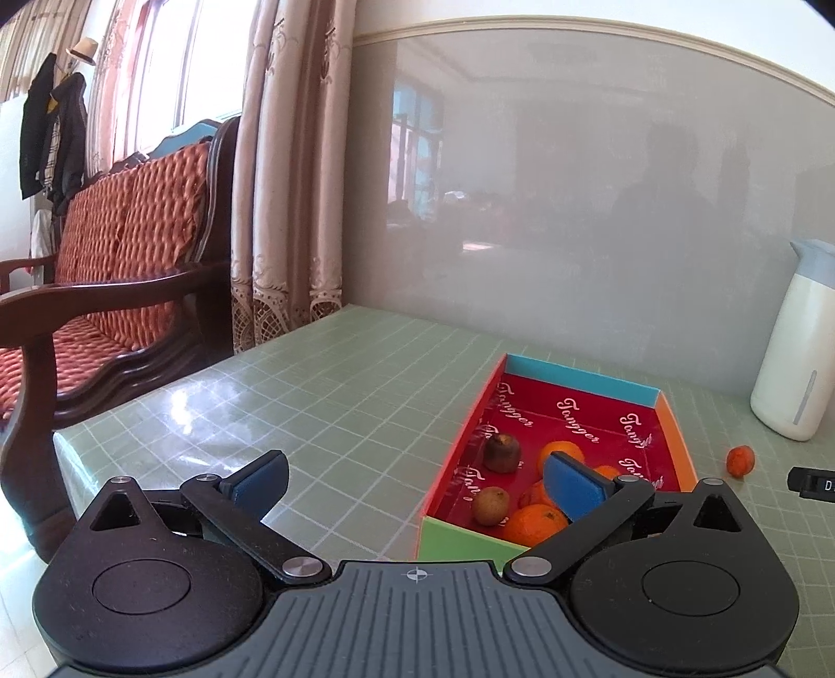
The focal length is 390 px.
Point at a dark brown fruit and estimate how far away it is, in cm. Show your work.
Pixel: (502, 452)
Edge pixels: (499, 473), (504, 433)
Apparent span = sqrt((504 - 499)**2 + (473 - 433)**2) = 40 px
Real span ~ 3.1 cm
Depth = focal length * real span / apparent span = 390 * 3.1 / 40 = 30.2 cm
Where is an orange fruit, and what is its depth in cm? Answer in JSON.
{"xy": [532, 523], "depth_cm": 20.0}
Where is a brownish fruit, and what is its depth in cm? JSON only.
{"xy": [491, 505], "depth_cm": 23.4}
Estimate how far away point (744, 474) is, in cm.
27.6
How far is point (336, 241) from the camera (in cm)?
67.0
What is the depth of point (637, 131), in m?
0.43
